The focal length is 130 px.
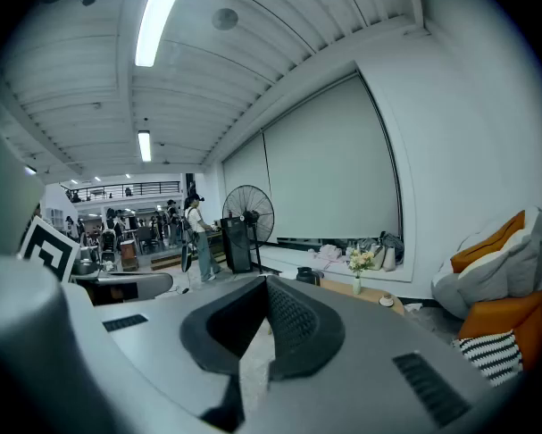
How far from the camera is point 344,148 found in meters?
1.237

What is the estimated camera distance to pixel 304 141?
1553 mm

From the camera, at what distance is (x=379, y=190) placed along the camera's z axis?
107.6 cm

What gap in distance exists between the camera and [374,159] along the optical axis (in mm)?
1050

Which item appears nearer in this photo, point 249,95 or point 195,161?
point 249,95

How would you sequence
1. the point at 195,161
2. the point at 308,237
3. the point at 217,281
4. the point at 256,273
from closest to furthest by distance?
the point at 308,237 → the point at 217,281 → the point at 256,273 → the point at 195,161

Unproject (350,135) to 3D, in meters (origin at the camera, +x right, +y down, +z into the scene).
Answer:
(0.822, -0.844, 1.157)

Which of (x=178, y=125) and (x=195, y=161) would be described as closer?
(x=178, y=125)

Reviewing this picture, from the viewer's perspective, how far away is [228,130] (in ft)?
7.823

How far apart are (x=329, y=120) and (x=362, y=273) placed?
5.449ft

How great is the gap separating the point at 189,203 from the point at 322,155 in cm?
207.1

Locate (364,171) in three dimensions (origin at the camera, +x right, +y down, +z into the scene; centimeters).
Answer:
(92.0, -45.1, 113.7)

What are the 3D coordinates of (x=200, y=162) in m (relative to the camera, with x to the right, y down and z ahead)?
(-2.062, -1.585, 3.533)

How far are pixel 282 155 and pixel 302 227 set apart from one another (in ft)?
3.434

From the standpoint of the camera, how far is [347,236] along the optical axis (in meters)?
1.363

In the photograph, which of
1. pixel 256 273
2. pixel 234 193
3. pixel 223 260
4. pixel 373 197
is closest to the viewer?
pixel 373 197

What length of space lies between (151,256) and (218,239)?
6.660ft

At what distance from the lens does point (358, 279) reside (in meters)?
0.706

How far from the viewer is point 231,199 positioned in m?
1.601

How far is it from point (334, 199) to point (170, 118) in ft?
9.075

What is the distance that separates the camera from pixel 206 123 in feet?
6.664

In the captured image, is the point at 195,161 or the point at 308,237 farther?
the point at 195,161

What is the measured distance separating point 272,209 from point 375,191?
1.029 m
